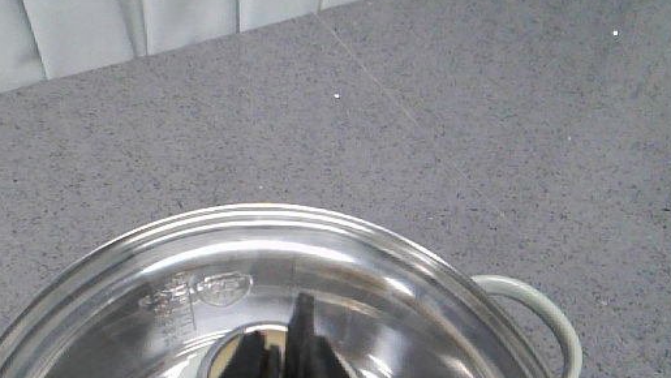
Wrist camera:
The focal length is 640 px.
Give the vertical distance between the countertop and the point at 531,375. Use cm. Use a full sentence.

Relative to the countertop, the height of the point at 531,375 is 14.0 centimetres.

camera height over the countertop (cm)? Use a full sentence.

The lens's height over the countertop is 37.3 centimetres.

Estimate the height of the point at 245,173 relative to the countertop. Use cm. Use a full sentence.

Relative to the countertop, the height of the point at 245,173 is 0.0 centimetres.

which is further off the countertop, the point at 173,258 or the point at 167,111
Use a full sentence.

The one that's higher is the point at 173,258.

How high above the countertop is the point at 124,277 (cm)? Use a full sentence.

The point at 124,277 is 13.5 centimetres above the countertop.

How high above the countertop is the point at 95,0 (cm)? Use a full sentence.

The point at 95,0 is 7.6 centimetres above the countertop.

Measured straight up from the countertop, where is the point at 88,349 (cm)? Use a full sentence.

Relative to the countertop, the height of the point at 88,349 is 11.4 centimetres.

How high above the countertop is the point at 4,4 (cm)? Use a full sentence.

Measured up from the countertop, the point at 4,4 is at 9.1 centimetres.

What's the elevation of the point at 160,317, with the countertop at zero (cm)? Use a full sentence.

The point at 160,317 is 10.8 centimetres above the countertop.

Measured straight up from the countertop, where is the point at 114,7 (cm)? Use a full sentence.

Measured up from the countertop, the point at 114,7 is at 6.6 centimetres.

